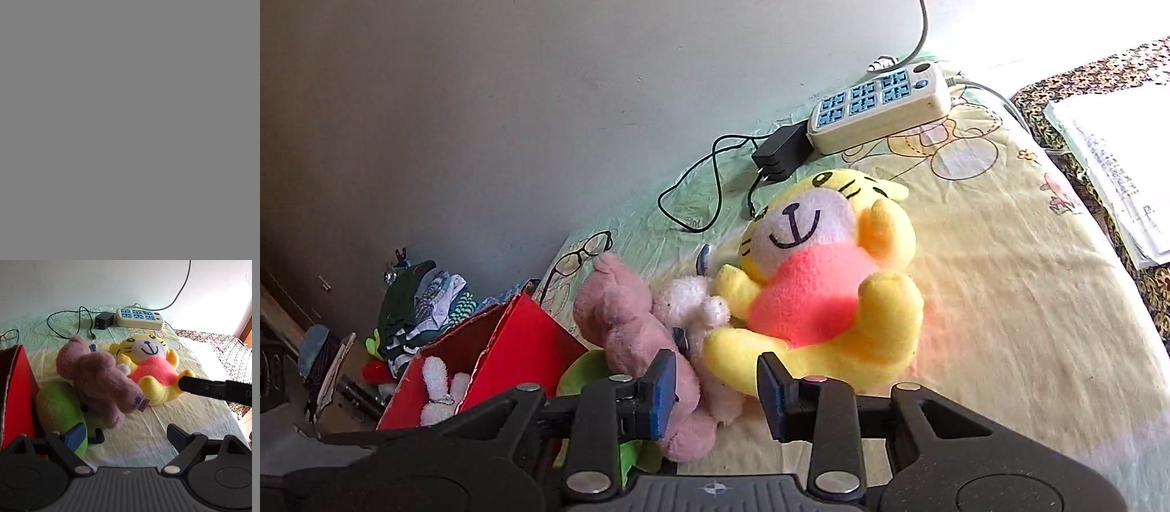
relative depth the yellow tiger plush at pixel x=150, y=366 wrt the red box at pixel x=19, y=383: 11.2cm
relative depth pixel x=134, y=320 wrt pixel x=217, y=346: -30.1cm
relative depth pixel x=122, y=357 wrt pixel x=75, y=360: 7.1cm
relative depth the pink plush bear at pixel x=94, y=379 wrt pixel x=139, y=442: -4.1cm
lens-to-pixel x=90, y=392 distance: 21.9cm
